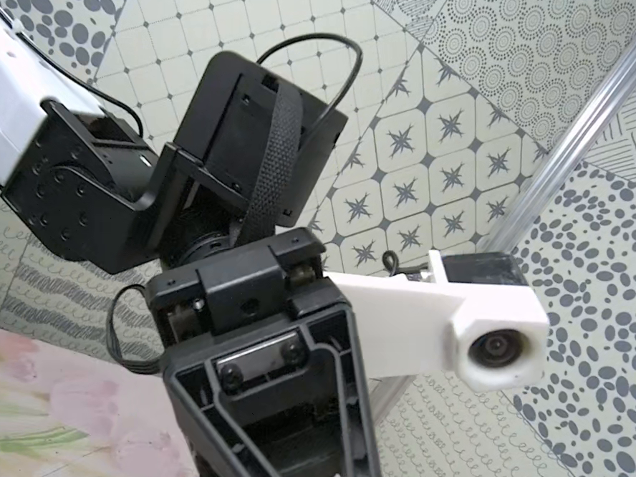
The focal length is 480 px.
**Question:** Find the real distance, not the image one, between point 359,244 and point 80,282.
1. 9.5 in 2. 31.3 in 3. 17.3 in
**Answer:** 3

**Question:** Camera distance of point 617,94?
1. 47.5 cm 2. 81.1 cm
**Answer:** 2

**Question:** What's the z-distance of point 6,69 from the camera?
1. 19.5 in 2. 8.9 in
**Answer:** 2

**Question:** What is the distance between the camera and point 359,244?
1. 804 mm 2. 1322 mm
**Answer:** 1

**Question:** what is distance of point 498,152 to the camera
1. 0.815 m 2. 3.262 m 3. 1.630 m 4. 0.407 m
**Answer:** 1

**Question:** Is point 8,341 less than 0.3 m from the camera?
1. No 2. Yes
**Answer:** 1

